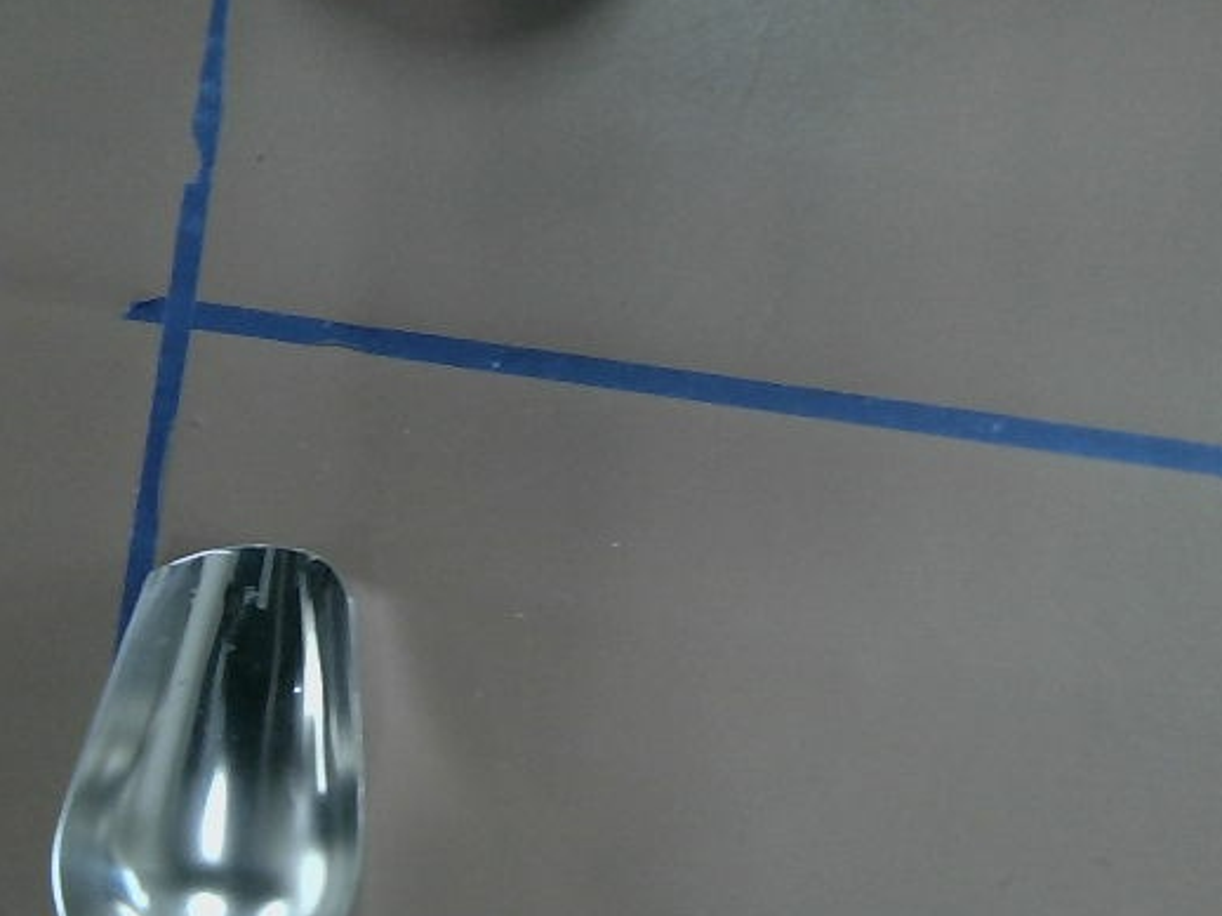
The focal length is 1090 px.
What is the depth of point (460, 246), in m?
0.376
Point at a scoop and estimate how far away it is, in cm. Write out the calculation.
Pixel: (208, 846)
Edge pixels: (57, 827), (361, 827)
Size in pixels = 361 - 57 = 304 px
True size ≈ 9.9 cm
Distance from the camera = focal length · true size / size in pixels = 1090 · 9.9 / 304 = 35.5 cm
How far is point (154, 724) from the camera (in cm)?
35.8
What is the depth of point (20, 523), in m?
0.388
